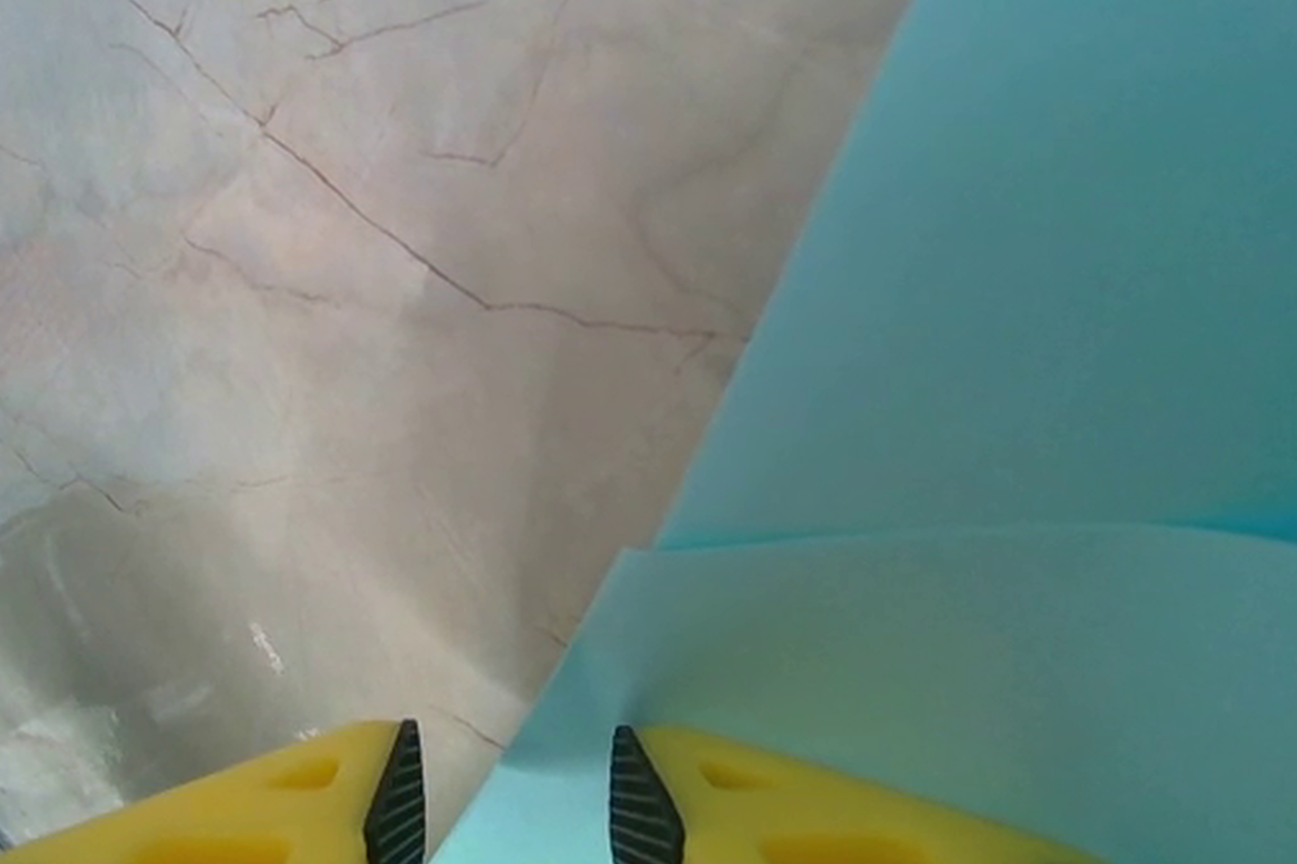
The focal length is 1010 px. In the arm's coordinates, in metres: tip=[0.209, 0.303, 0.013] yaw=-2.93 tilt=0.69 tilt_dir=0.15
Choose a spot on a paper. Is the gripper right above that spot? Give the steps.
Paper: at (1085, 339)
Going straight down, the gripper lands at: (561, 736)
Gap right in the image ≈ 0.036 m
Gap up in the image ≈ 0.050 m
Image right, in the arm's axes = (cos(yaw), sin(yaw)) = (cos(-2.93), sin(-2.93)) = (-0.978, -0.210)
Image up, in the arm's axes = (-sin(yaw), cos(yaw)) = (0.210, -0.978)
Move = gap right × image right + gap up × image up = 0.036 × (-0.978, -0.210) + 0.050 × (0.210, -0.978) = (-0.025, -0.056) m
Target = tip + move = (0.209, 0.303) + (-0.025, -0.056) = (0.184, 0.247) m
Length of the move = √((-0.025)² + (-0.056)²) = 0.061 m
Lined up (within 0.02 m)? 0.061 ≥ 0.02, so no
